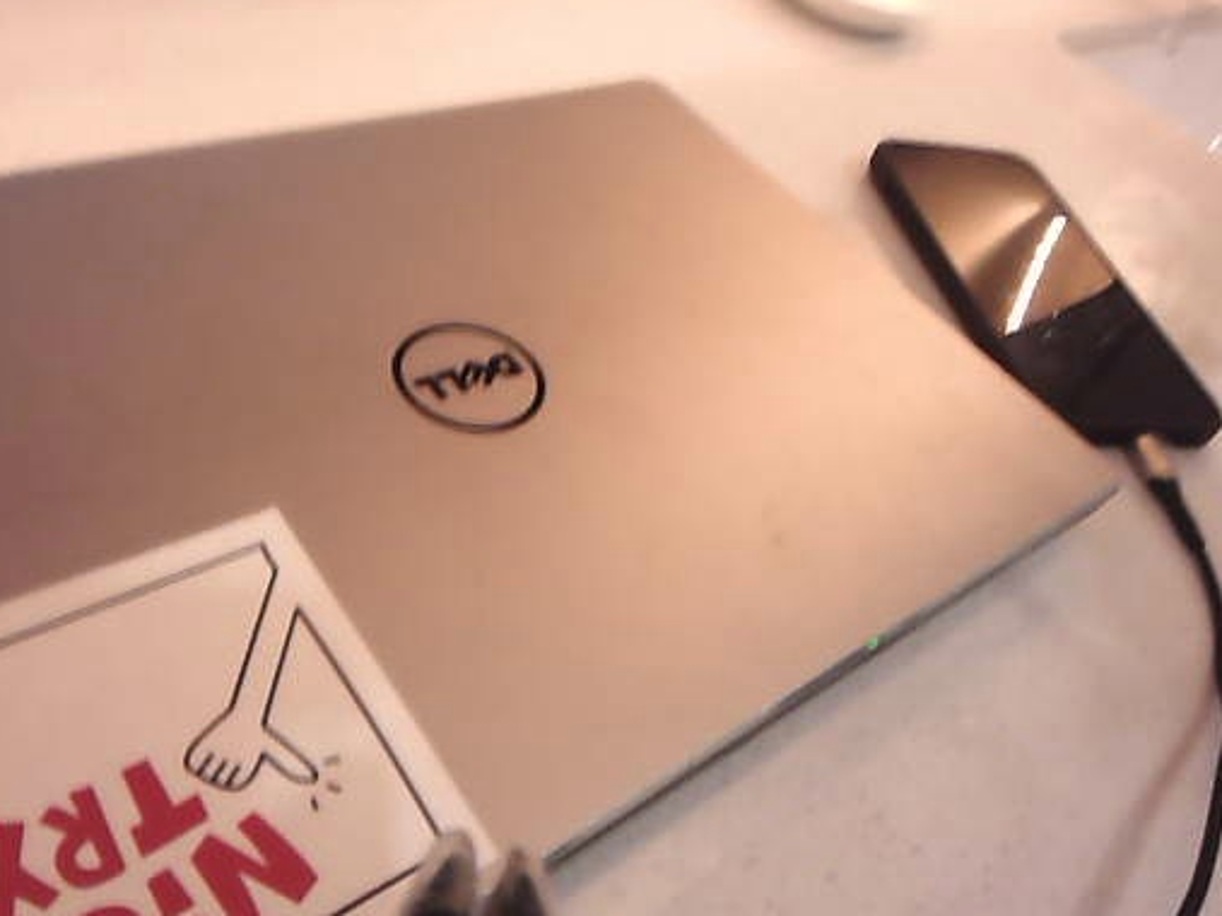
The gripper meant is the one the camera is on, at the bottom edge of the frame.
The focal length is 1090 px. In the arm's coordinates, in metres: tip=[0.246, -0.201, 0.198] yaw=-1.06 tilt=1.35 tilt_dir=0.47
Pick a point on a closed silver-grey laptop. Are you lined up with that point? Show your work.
Closed silver-grey laptop: pixel (403, 430)
Going straight down, the gripper lands: below the picture
Offset right in the picture ≈ -0.020 m
Offset up in the picture ≈ 0.157 m
Picture right, in the arm's axes = (cos(yaw), sin(yaw)) = (cos(-1.06), sin(-1.06)) = (0.489, -0.872)
Picture up, in the arm's axes = (-sin(yaw), cos(yaw)) = (0.872, 0.489)
Move = offset right × picture right + offset up × picture up = -0.020 × (0.489, -0.872) + 0.157 × (0.872, 0.489) = (0.127, 0.094) m
New position = tip + move = (0.246, -0.201) + (0.127, 0.094) = (0.373, -0.107) m
Distance to move = √(0.127² + 0.094²) = 0.158 m
Lined up (within 0.02 m)? 0.158 ≥ 0.02, so no
